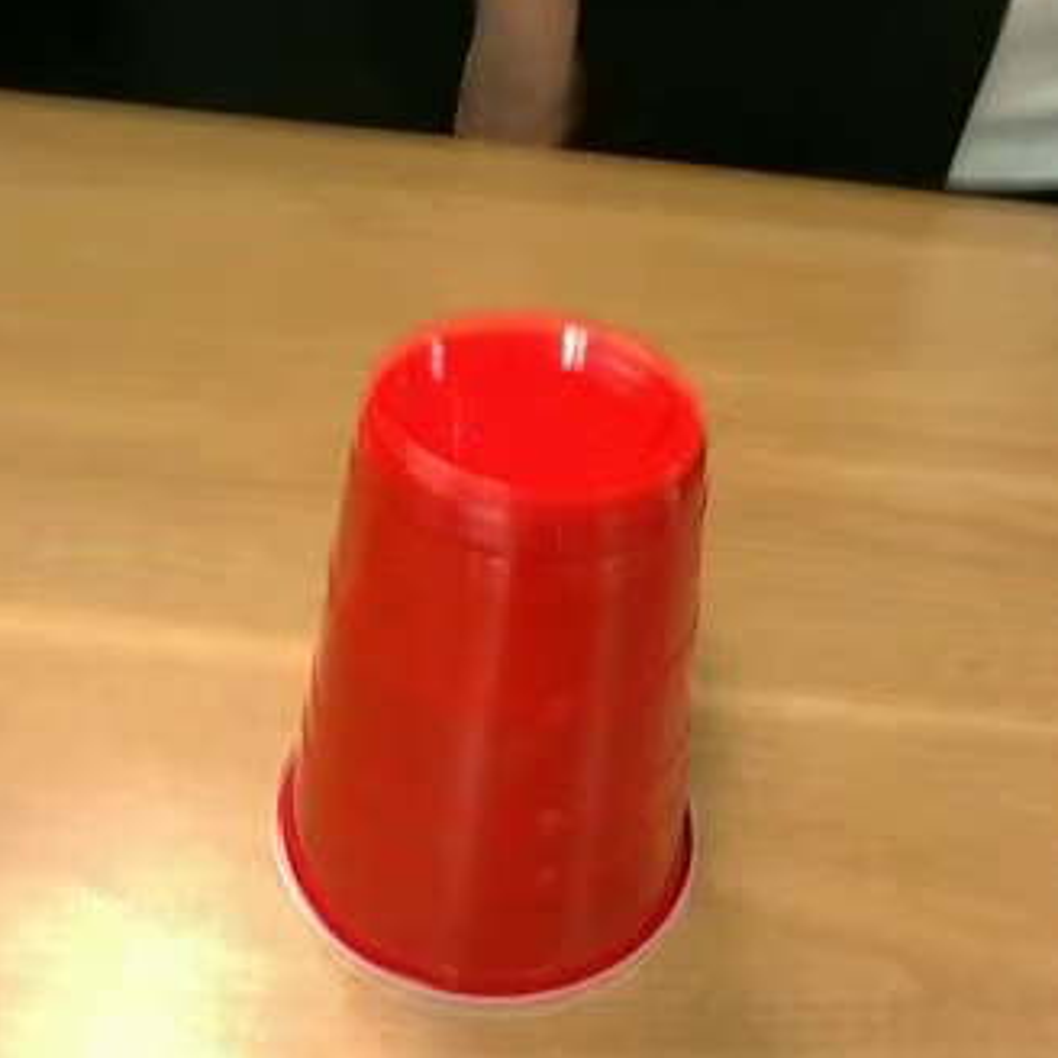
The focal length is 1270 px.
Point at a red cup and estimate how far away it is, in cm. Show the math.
Location: (479, 808)
Edge pixels: (479, 999), (503, 316)
Apparent size = sqrt((503 - 479)**2 + (999 - 316)**2) = 683 px
True size ~ 13.5 cm
Depth = focal length * true size / apparent size = 1270 * 13.5 / 683 = 25.1 cm
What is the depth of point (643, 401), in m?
0.226
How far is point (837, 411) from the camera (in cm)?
44.4
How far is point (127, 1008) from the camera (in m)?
0.242
